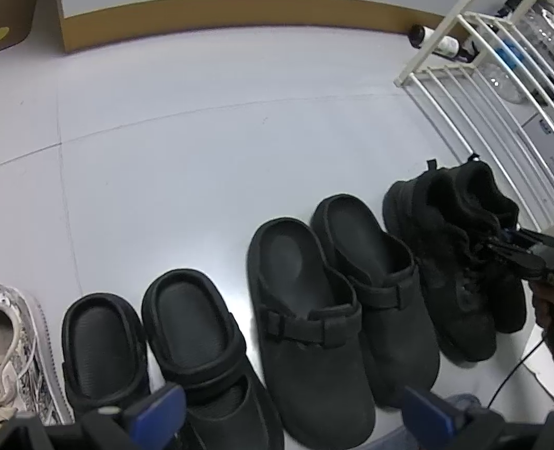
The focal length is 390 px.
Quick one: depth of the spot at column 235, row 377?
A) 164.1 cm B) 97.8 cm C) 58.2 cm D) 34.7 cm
D
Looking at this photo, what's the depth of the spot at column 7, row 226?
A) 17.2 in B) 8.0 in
A
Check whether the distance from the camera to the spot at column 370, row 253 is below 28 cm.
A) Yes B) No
B
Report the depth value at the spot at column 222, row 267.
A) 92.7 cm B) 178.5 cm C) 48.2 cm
C
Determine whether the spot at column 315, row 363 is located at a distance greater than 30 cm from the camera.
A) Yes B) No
A
